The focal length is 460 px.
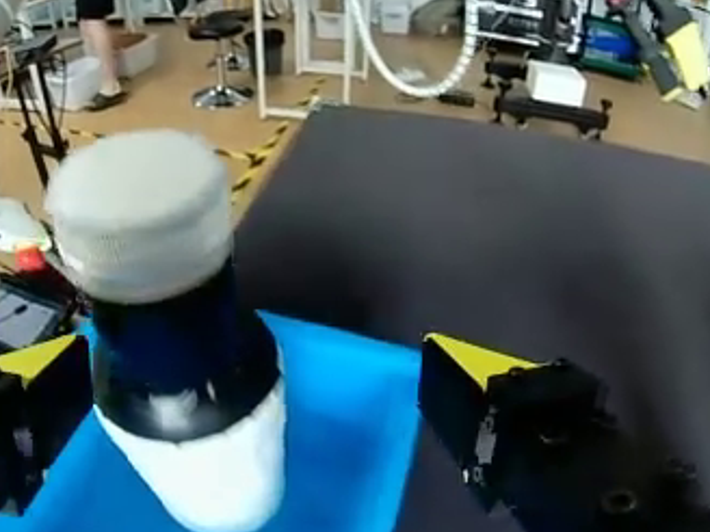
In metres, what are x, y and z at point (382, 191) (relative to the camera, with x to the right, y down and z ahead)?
(0.027, -0.073, 0.450)

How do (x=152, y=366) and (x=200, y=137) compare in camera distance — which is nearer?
(x=152, y=366)

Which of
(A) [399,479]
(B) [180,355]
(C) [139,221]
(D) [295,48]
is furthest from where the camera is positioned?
(D) [295,48]

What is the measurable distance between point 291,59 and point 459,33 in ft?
5.326

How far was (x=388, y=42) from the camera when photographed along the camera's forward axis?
10.705 ft

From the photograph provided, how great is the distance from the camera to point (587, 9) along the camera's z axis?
2.944m

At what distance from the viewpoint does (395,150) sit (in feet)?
1.663

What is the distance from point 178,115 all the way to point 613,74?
3350 millimetres

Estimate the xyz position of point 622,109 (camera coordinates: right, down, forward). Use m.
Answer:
(1.878, -0.952, 2.621)

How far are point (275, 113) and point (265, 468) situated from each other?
2.222 m

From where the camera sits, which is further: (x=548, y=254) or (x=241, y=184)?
(x=241, y=184)

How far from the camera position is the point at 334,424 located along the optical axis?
9.74 inches

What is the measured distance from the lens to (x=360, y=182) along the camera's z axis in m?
0.457

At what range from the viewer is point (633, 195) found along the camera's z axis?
467 mm

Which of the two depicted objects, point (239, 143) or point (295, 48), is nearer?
point (239, 143)

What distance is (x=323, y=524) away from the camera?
0.216m

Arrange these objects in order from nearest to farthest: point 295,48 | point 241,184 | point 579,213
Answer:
point 579,213 → point 241,184 → point 295,48

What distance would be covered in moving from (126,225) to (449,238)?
350mm

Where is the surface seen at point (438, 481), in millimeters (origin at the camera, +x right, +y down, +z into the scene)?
(52, 127, 245)

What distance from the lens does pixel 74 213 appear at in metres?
0.077

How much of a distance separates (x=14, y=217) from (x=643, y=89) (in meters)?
3.973

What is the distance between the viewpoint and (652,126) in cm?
245.8

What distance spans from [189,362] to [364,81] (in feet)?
9.061
